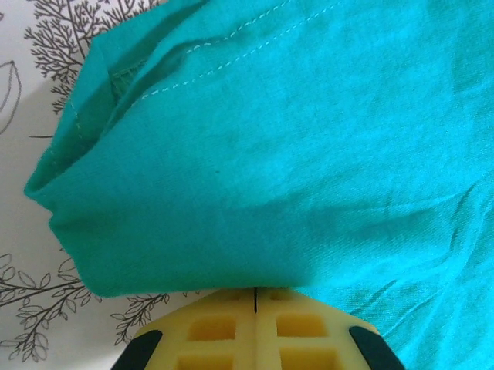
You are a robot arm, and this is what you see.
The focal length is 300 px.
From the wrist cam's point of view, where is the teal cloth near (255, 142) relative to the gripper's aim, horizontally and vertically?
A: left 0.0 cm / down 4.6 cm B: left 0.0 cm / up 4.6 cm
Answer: B
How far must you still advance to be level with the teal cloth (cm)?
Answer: 1.1 cm
